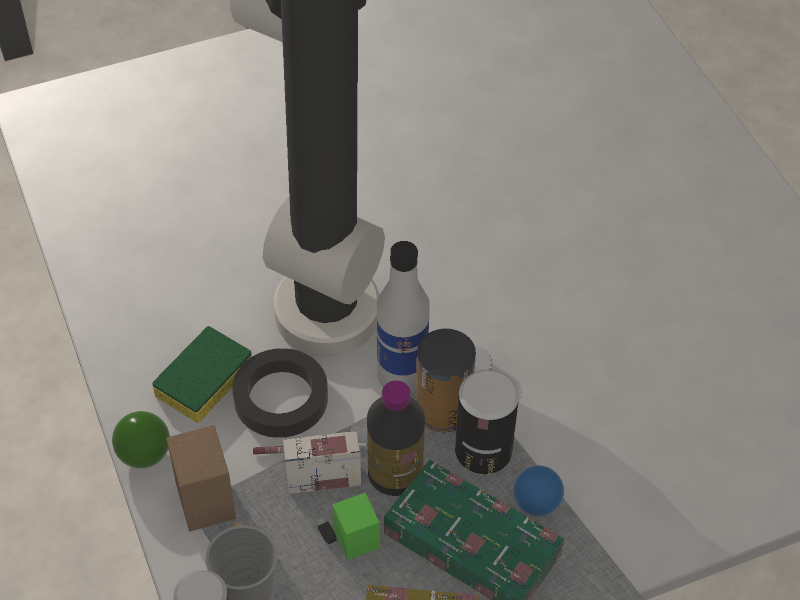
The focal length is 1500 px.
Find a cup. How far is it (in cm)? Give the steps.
Pixel: (244, 562)
Opposite edges: (206, 562), (276, 562)
Apparent size = 276 − 206 = 70 px
Physical size ≈ 7.3 cm
Depth = focal length × physical size / apparent size = 1500 × 7.3 / 70 = 156.4 cm
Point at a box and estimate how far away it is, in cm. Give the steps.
Pixel: (201, 477)
Opposite edges: (176, 485), (228, 471)
Apparent size = √((228 − 176)² + (485 − 471)²) = 54 px
Physical size ≈ 5.7 cm
Depth = focal length × physical size / apparent size = 1500 × 5.7 / 54 = 158.3 cm
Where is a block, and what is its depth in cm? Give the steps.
Pixel: (356, 526)
Opposite edges: (336, 533), (377, 518)
Apparent size = √((377 − 336)² + (533 − 518)²) = 44 px
Physical size ≈ 5.0 cm
Depth = focal length × physical size / apparent size = 1500 × 5.0 / 44 = 170.5 cm
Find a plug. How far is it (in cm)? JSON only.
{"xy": [326, 531], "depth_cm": 166.5}
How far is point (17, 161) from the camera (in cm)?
202.2
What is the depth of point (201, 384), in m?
1.763
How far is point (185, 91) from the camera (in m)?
2.108
